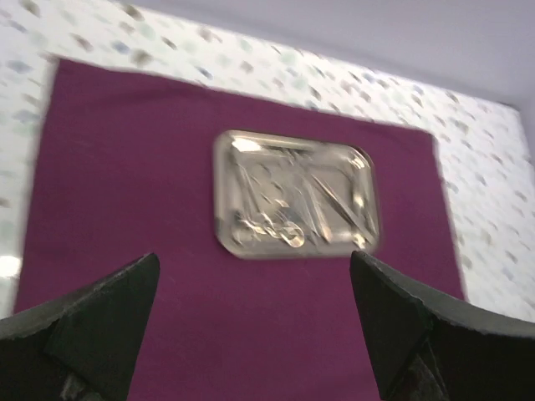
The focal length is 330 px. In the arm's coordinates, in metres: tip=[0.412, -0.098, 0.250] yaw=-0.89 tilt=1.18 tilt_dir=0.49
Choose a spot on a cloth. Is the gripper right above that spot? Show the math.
Cloth: pixel (125, 167)
Where the gripper would land: (172, 283)
Gap right in the picture ≈ -0.061 m
Gap up in the picture ≈ 0.124 m
Picture right, in the arm's axes = (cos(yaw), sin(yaw)) = (cos(-0.89), sin(-0.89)) = (0.629, -0.777)
Picture up, in the arm's axes = (-sin(yaw), cos(yaw)) = (0.777, 0.629)
Move = gap right * picture right + gap up * picture up = -0.061 * (0.629, -0.777) + 0.124 * (0.777, 0.629) = (0.058, 0.125) m
Target = tip + move = (0.412, -0.098) + (0.058, 0.125) = (0.470, 0.027) m
Distance to move = sqrt(0.058^2 + 0.125^2) = 0.138 m
Lined up (within 0.02 m)? 0.138 >= 0.02, so no
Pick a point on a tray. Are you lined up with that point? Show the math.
Tray: pixel (292, 194)
Where the gripper would land: (172, 283)
Gap right in the picture ≈ 0.149 m
Gap up in the picture ≈ 0.120 m
Picture right, in the arm's axes = (cos(yaw), sin(yaw)) = (cos(-0.89), sin(-0.89)) = (0.629, -0.777)
Picture up, in the arm's axes = (-sin(yaw), cos(yaw)) = (0.777, 0.629)
Move = gap right * picture right + gap up * picture up = 0.149 * (0.629, -0.777) + 0.120 * (0.777, 0.629) = (0.187, -0.040) m
Target = tip + move = (0.412, -0.098) + (0.187, -0.040) = (0.599, -0.138) m
Distance to move = sqrt(0.187^2 + (-0.040)^2) = 0.191 m
Lined up (within 0.02 m)? 0.191 >= 0.02, so no
